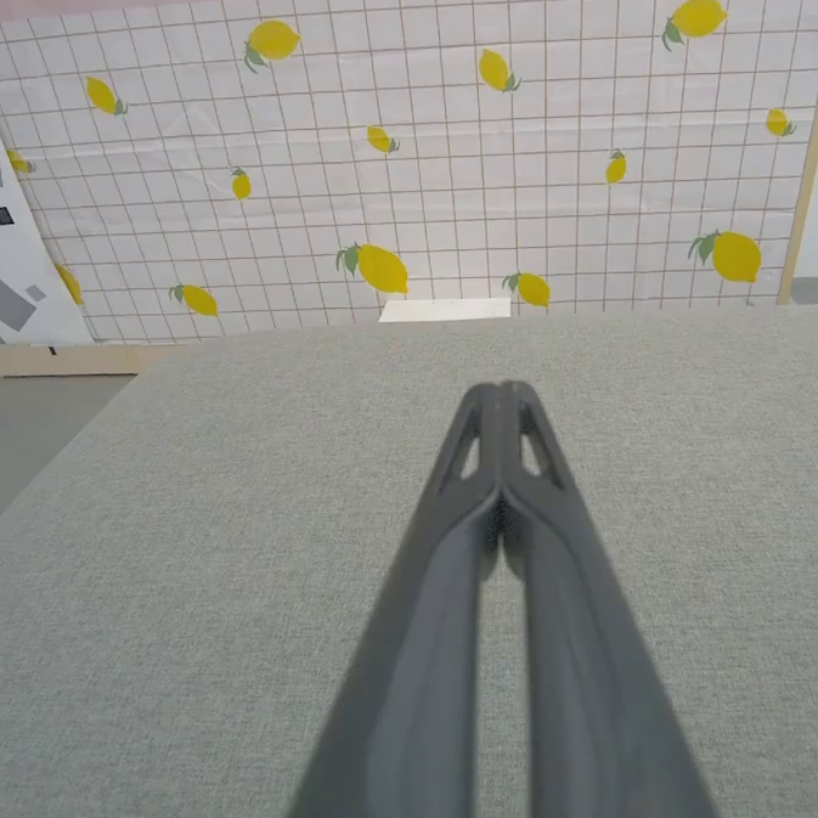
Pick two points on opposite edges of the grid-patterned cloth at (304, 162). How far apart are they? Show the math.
True size ≈ 123.5 cm
Edges: (23, 180), (810, 130)
Size in pixels = sqrt((810 - 23)^2 + (180 - 130)^2) = 789 px
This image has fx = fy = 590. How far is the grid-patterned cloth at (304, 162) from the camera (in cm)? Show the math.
Distance = focal length * true size / size in pixels = 590 * 123.5 / 789 = 92.4 cm
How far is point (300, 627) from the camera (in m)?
0.257
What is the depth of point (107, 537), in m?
0.317
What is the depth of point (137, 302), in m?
1.056
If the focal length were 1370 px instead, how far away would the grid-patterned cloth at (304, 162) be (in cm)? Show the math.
Distance = focal length * true size / size in pixels = 1370 * 123.5 / 789 = 214.4 cm
